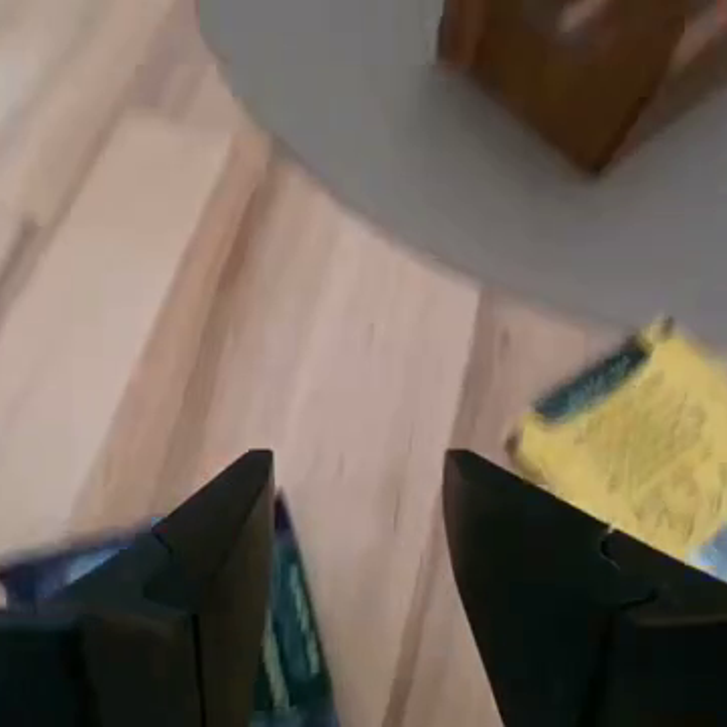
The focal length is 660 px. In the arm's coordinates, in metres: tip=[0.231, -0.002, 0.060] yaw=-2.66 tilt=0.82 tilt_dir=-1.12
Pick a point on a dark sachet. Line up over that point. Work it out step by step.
Dark sachet: pixel (293, 614)
Spot straight below the gripper: (334, 561)
Offset right in the picture ≈ -0.011 m
Offset up in the picture ≈ -0.014 m
Picture right, in the arm's axes = (cos(yaw), sin(yaw)) = (cos(-2.66), sin(-2.66)) = (-0.886, -0.463)
Picture up, in the arm's axes = (-sin(yaw), cos(yaw)) = (0.463, -0.886)
Move = offset right × picture right + offset up × picture up = -0.011 × (-0.886, -0.463) + (-0.014) × (0.463, -0.886) = (0.003, 0.017) m
Target = tip + move = (0.231, -0.002) + (0.003, 0.017) = (0.234, 0.015) m
Distance to move = √(0.003² + 0.017²) = 0.017 m
Lined up already (within 0.02 m)? 0.017 < 0.02, so yes
